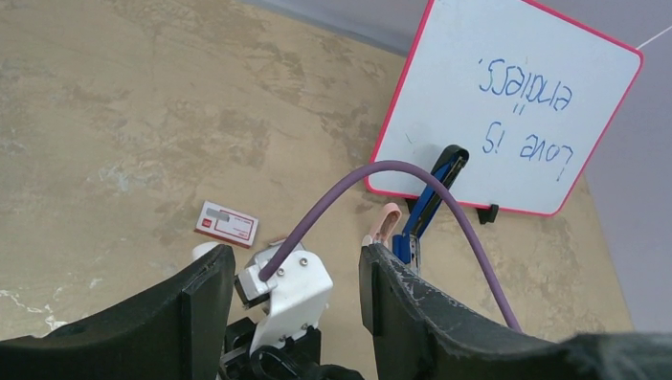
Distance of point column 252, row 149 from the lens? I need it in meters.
0.554 m
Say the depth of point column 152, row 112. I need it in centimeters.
51.2 cm
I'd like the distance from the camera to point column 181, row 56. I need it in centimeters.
56.2 cm
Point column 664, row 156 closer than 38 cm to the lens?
no
